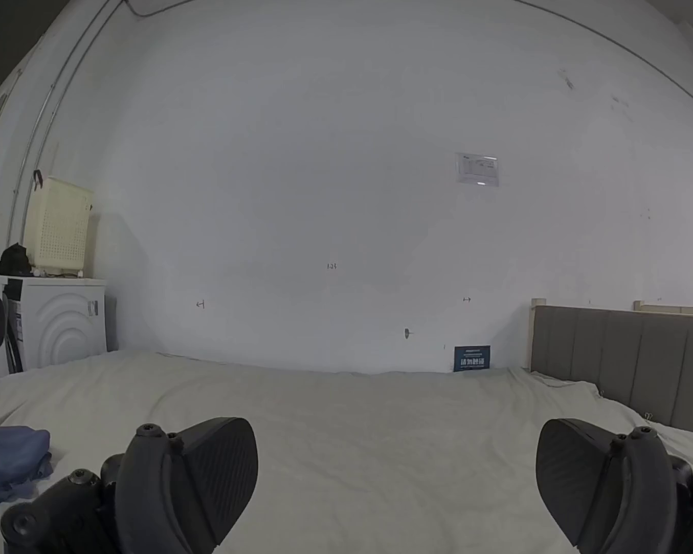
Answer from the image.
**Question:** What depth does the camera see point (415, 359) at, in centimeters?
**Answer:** 121.5 cm.

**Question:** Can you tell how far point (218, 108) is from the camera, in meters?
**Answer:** 1.323 m.

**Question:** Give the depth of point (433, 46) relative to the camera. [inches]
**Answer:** 50.1 in.

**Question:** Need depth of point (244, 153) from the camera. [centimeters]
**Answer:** 130.0 cm.

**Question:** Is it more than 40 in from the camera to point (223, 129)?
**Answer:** Yep.

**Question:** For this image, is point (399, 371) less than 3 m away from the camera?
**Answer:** Yep.

